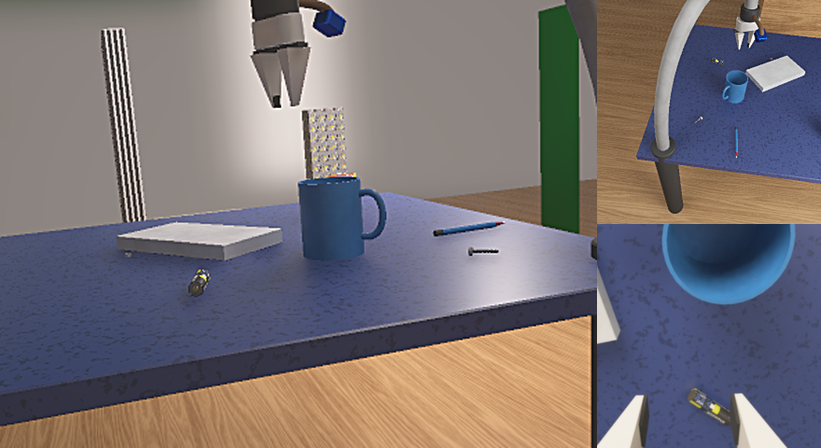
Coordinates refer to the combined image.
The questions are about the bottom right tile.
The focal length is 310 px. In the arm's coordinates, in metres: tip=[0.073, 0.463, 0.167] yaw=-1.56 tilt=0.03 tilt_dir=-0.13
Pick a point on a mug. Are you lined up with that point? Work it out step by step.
Mug: pixel (730, 241)
Going straight down, the gripper lands at: (686, 266)
Error right in the picture ≈ 0.044 m
Error up in the picture ≈ 0.026 m
Picture right, in the arm's axes = (cos(yaw), sin(yaw)) = (cos(-1.56), sin(-1.56)) = (0.011, -1.000)
Picture up, in the arm's axes = (-sin(yaw), cos(yaw)) = (1.000, 0.011)
Move = error right × picture right + error up × picture up = 0.044 × (0.011, -1.000) + 0.026 × (1.000, 0.011) = (0.026, -0.044) m
Goal = tip + move = (0.073, 0.463) + (0.026, -0.044) = (0.099, 0.419) m
Length of the move = √(0.026² + (-0.044)²) = 0.051 m
Lined up (within 0.02 m)? 0.051 ≥ 0.02, so no
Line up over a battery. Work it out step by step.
Battery: pixel (709, 406)
Going straight down, the gripper lands at: (686, 266)
Error right in the picture ≈ 0.025 m
Error up in the picture ≈ -0.175 m
Picture right, in the arm's axes = (cos(yaw), sin(yaw)) = (cos(-1.56), sin(-1.56)) = (0.011, -1.000)
Picture up, in the arm's axes = (-sin(yaw), cos(yaw)) = (1.000, 0.011)
Move = error right × picture right + error up × picture up = 0.025 × (0.011, -1.000) + (-0.175) × (1.000, 0.011) = (-0.175, -0.027) m
Goal = tip + move = (0.073, 0.463) + (-0.175, -0.027) = (-0.102, 0.436) m
Length of the move = √((-0.175)² + (-0.027)²) = 0.177 m
Lined up already (within 0.02 m)? 0.177 ≥ 0.02, so no
